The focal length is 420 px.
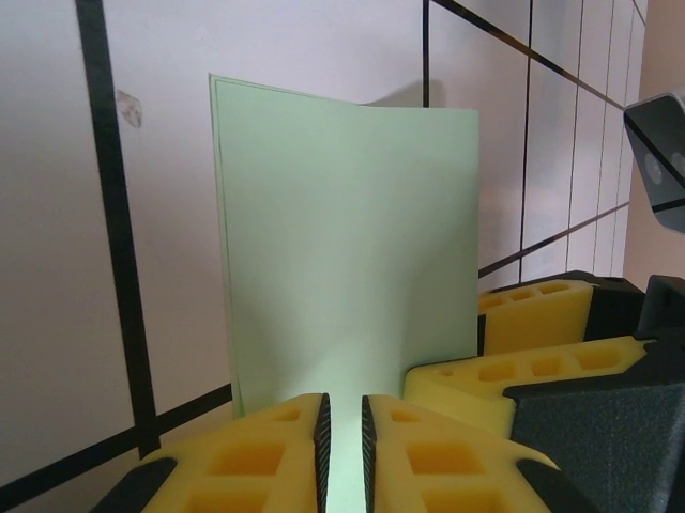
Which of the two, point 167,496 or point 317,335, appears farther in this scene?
point 317,335

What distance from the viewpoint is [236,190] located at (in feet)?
0.280

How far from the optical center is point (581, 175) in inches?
12.30

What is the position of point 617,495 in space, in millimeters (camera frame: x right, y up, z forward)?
(66, -57, 101)

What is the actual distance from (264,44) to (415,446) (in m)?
0.083

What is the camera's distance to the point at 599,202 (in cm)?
37.6

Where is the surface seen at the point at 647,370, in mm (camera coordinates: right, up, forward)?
(71, -26, 97)

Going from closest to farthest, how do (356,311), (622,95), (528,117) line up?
1. (356,311)
2. (528,117)
3. (622,95)

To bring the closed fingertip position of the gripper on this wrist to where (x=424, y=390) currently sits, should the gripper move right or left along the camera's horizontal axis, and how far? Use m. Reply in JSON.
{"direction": "right", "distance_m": 0.023}

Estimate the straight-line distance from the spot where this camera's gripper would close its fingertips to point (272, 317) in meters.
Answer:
0.027

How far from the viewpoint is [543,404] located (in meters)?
0.098

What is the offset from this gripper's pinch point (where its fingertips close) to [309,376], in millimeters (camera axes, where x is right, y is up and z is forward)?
(-9, 4, 14)

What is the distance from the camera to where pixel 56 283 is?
6.3 centimetres

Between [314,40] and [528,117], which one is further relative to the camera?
[528,117]

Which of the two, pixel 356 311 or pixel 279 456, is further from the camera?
pixel 356 311

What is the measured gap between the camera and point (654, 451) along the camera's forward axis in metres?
0.096

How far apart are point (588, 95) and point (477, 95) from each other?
19.6 centimetres

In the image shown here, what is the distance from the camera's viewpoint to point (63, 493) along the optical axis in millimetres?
67

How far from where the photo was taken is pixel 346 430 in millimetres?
121

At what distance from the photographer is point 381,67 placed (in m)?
0.118

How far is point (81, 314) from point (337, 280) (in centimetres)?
6.1

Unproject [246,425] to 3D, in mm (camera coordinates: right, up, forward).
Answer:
(-17, -30, 75)

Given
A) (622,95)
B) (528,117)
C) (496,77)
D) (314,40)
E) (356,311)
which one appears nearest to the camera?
(314,40)

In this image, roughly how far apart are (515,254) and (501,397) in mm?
131

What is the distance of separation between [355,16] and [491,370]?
101mm

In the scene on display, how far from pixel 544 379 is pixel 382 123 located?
80 mm

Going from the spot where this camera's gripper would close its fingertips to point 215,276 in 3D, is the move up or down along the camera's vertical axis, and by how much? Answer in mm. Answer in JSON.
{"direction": "up", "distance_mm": 31}
